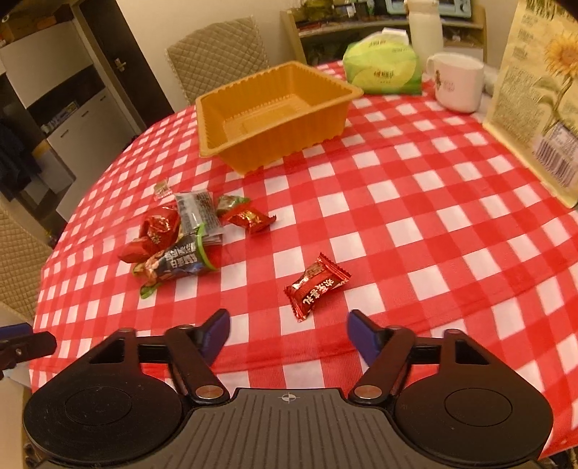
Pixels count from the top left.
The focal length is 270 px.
How much distance separates the camera from the spot at pixel x=496, y=269? Tell me briefly. -> I'd say 181 mm.
How much distance separates the camera from the spot at pixel x=320, y=134? Tell me briefly. -> I'd say 336 mm.
How much distance separates the camera from the spot at pixel x=89, y=253? Tell me briefly. -> I'd say 360 mm.
How much distance separates the camera from the spot at pixel x=264, y=38? Tell me briefly. -> I'd say 1064 mm.
How much distance separates the camera from the spot at pixel x=464, y=250? Tell me briefly. -> I'd say 202 mm.
